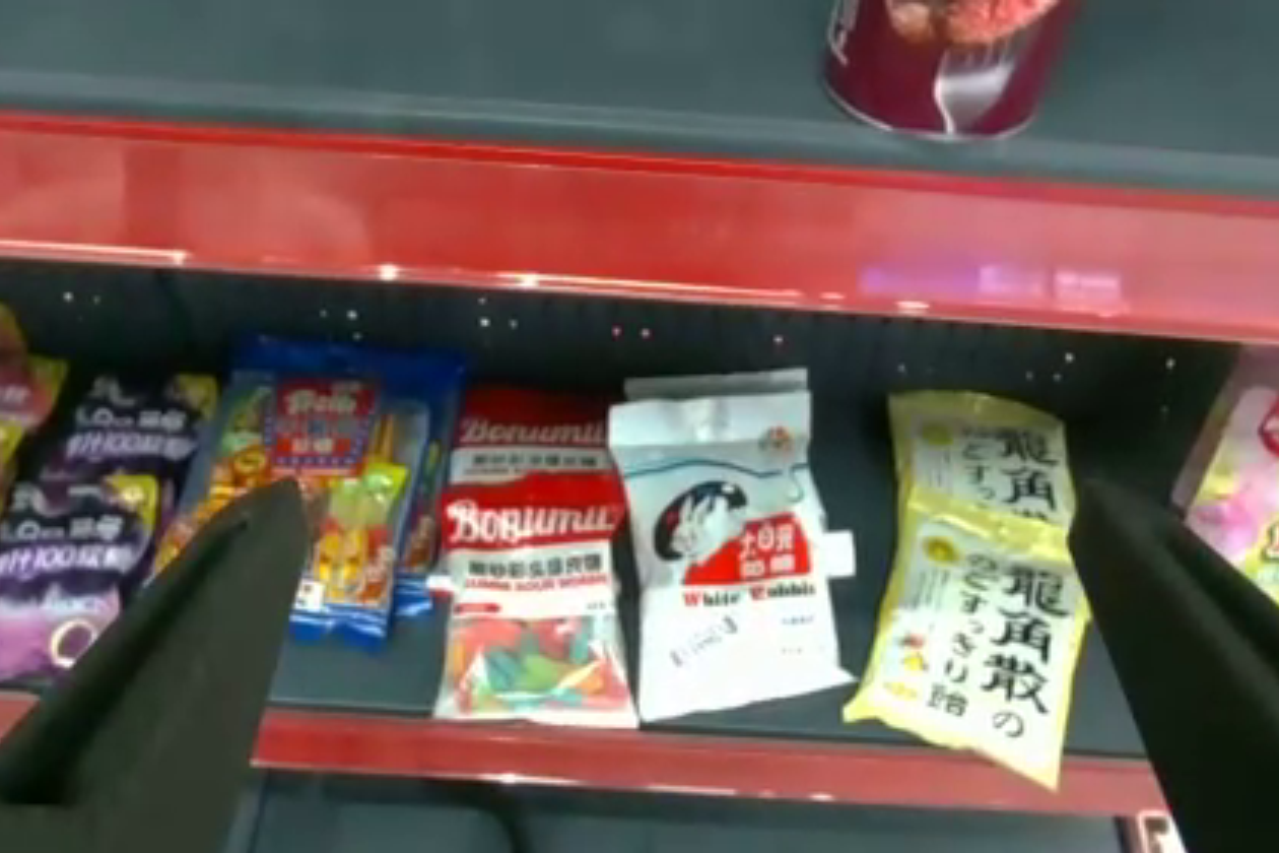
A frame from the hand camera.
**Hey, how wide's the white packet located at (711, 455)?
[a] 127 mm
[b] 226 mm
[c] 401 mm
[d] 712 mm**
[a] 127 mm

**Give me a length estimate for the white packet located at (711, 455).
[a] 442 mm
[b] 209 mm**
[b] 209 mm

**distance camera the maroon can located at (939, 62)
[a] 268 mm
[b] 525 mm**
[a] 268 mm

